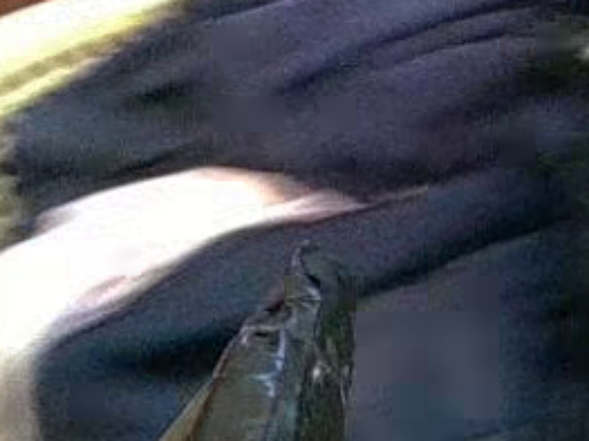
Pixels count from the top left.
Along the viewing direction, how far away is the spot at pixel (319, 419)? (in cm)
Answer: roughly 8.7 cm
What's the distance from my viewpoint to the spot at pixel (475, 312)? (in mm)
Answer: roughly 270 mm
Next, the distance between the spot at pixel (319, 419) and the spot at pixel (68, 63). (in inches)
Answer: roughly 11.8 in
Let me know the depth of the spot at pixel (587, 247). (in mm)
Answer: roughly 281 mm
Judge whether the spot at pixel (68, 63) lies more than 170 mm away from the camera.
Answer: yes
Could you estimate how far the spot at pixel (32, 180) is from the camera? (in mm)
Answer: roughly 326 mm
